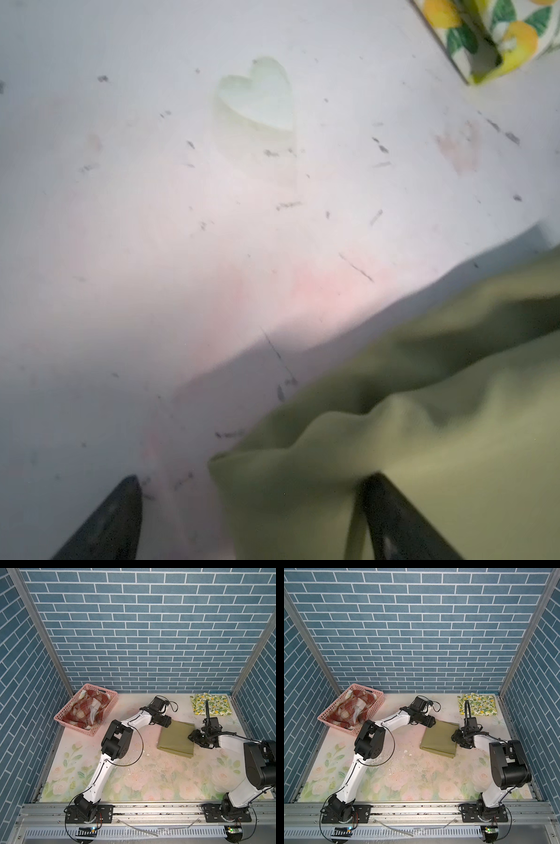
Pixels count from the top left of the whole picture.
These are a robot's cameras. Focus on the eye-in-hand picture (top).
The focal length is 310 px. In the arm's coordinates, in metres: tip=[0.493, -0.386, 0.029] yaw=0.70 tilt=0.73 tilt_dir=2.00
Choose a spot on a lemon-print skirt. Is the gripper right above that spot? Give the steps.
Lemon-print skirt: pixel (518, 34)
Where the gripper would land: (240, 471)
Offset right in the image ≈ 0.131 m
Offset up in the image ≈ 0.179 m
Image right, in the arm's axes = (cos(yaw), sin(yaw)) = (cos(0.70), sin(0.70)) = (0.765, 0.644)
Image up, in the arm's axes = (-sin(yaw), cos(yaw)) = (-0.644, 0.765)
Move = offset right · image right + offset up · image up = 0.131 · (0.765, 0.644) + 0.179 · (-0.644, 0.765) = (-0.015, 0.221) m
Target = tip + move = (0.493, -0.386) + (-0.015, 0.221) = (0.478, -0.165) m
Distance to move = √((-0.015)² + 0.221²) = 0.222 m
Lined up (within 0.02 m)? 0.222 ≥ 0.02, so no
